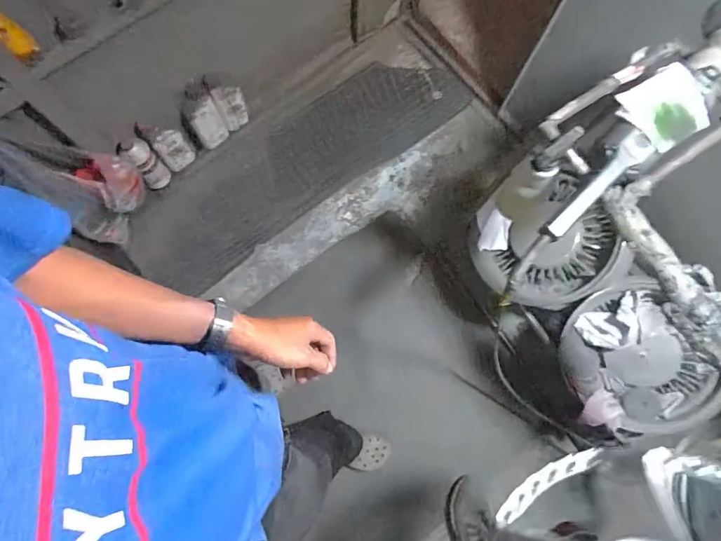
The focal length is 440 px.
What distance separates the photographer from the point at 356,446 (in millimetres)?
1182

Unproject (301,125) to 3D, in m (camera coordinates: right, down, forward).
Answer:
(-0.206, -0.506, 1.514)

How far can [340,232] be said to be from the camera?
1438 mm

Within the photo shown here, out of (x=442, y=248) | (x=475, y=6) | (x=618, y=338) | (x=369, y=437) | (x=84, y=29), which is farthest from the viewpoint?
(x=475, y=6)

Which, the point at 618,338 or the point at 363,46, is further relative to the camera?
the point at 363,46

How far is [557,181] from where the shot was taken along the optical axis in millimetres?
1093

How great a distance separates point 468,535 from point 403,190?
103.7cm

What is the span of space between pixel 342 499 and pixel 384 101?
1281 millimetres

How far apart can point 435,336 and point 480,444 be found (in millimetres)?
326

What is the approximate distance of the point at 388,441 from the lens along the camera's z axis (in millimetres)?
1273

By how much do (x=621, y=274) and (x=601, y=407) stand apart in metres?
0.354

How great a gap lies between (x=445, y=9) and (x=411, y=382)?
4.389 ft

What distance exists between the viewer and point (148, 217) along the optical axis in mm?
1329

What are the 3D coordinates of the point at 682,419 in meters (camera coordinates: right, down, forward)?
(0.771, 0.357, 1.042)

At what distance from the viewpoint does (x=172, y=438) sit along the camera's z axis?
1.048ft

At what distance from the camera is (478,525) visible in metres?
1.157

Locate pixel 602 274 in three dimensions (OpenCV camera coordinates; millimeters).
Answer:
(561, 9, 1011)

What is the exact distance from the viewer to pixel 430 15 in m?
1.542

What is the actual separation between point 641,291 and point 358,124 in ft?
3.283

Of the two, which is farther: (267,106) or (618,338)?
(267,106)

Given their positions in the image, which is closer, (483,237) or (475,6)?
(483,237)

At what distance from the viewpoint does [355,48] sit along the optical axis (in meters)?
1.522

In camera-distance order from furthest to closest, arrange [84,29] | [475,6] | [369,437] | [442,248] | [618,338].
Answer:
[475,6]
[442,248]
[369,437]
[618,338]
[84,29]
